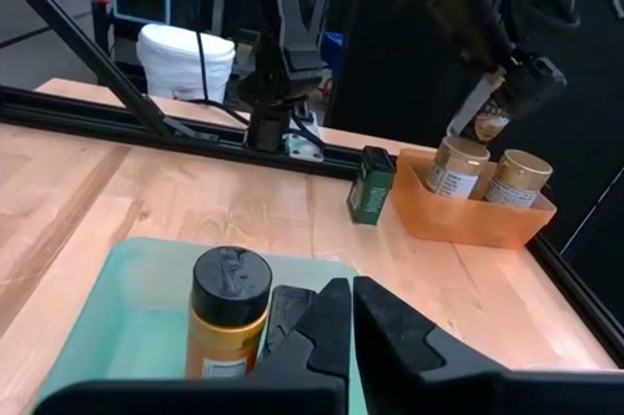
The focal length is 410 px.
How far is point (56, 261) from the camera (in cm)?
34.8
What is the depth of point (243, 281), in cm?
22.3
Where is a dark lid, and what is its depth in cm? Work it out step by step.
Pixel: (232, 274)
Edges: (227, 325), (235, 247)
Apparent size = √((235 − 227)² + (325 − 247)²) = 78 px
True size ≈ 4.6 cm
Distance = focal length × true size ÷ apparent size = 410 × 4.6 ÷ 78 = 24.2 cm
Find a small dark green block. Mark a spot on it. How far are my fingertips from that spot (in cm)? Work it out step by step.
Where the fingertips would meet: pixel (347, 295), depth ≈ 10.9 cm
Small dark green block: pixel (373, 181), depth ≈ 46.6 cm
Ahead = object depth − fingertip depth = 46.6 − 10.9 = 35.7 cm
Right of the fingertips ≈ 6.4 cm
Down from the fingertips ≈ -7.0 cm
Total distance = √(ahead² + right² + down²) = √(35.7² + 6.4² + (-7.0)²) = 36.9 cm
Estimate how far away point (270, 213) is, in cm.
47.8
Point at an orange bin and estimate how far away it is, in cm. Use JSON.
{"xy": [471, 222], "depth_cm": 48.6}
